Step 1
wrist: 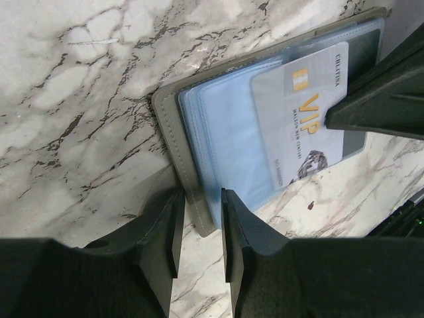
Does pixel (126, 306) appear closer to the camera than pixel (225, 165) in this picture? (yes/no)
Yes
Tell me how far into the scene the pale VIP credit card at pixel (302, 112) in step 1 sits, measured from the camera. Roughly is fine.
Maybe 152 millimetres.
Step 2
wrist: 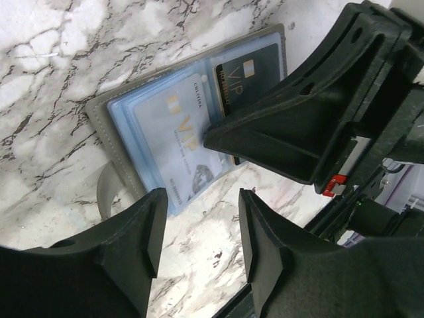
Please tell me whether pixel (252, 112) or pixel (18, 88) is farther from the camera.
Pixel (252, 112) is the farther one.
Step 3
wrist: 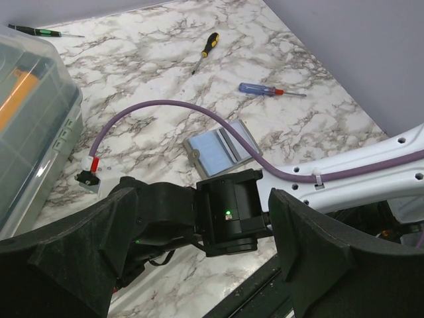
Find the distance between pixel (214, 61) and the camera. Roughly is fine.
Estimated at 690 millimetres.
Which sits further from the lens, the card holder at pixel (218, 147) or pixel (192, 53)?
I think pixel (192, 53).
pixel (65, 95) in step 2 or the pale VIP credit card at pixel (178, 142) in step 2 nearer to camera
Pixel (65, 95) in step 2 is nearer the lens.
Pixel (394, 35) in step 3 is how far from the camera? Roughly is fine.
650 millimetres from the camera.
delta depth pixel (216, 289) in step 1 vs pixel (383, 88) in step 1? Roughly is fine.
Just about 82 millimetres.
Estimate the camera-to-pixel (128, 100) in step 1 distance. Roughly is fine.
Around 116 millimetres.
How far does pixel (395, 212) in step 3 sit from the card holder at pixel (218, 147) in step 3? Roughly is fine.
roughly 355 millimetres
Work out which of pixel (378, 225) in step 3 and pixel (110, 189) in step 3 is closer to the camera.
Pixel (110, 189) in step 3 is in front.
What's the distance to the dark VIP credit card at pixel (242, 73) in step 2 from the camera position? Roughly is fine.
184 millimetres.
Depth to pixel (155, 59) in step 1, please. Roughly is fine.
The depth is 113 millimetres.
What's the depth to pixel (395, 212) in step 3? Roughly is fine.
I'd estimate 461 millimetres.
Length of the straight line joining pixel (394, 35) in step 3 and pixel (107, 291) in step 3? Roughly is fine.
829 millimetres or so.
